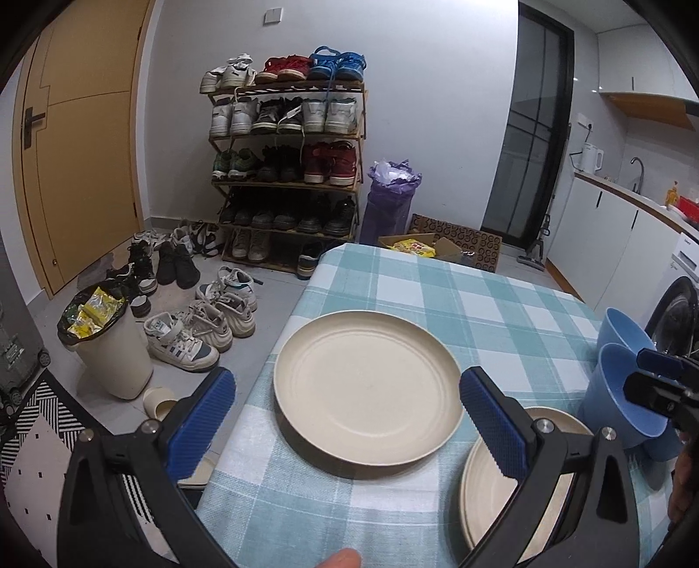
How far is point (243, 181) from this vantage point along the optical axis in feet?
3.421

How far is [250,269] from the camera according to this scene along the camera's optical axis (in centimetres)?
124.9

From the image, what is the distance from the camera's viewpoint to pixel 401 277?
18.79 inches

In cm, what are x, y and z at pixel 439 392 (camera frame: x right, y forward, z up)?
(10.1, 26.7, -11.2)

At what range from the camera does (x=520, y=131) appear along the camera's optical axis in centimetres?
138.6

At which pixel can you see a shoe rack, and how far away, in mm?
(291, 186), 1025 mm

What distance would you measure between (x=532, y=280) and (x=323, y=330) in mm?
1884

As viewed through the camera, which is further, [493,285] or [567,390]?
[493,285]

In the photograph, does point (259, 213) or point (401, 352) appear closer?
point (401, 352)

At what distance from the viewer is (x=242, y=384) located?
73.5 cm

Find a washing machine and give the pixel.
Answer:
(673, 306)

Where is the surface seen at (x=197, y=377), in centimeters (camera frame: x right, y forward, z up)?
(-47.1, 71.5, -27.1)

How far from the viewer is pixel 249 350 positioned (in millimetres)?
845

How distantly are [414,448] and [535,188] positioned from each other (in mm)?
2166

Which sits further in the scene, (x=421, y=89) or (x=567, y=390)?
(x=421, y=89)

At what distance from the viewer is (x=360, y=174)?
1121 mm

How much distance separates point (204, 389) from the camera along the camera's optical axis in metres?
0.085

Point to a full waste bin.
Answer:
(105,341)

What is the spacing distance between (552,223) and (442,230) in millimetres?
1296

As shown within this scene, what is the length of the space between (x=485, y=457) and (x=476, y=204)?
1.249 metres
